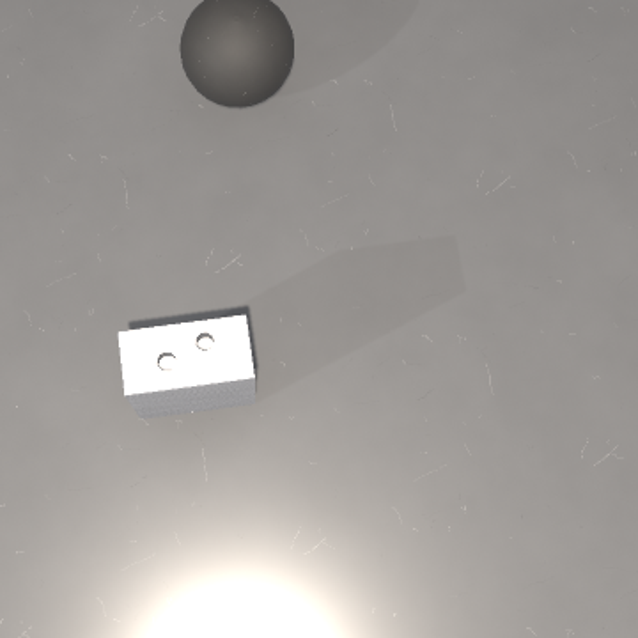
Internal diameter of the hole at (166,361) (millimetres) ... 10
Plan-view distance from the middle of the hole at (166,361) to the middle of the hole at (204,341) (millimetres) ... 21
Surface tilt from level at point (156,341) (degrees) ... 0
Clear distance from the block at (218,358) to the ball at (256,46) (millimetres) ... 138
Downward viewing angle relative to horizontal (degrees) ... 75
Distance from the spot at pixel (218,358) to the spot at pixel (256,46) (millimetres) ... 181
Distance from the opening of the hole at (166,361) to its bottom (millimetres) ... 10
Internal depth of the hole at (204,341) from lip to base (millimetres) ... 11
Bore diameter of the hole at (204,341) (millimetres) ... 9
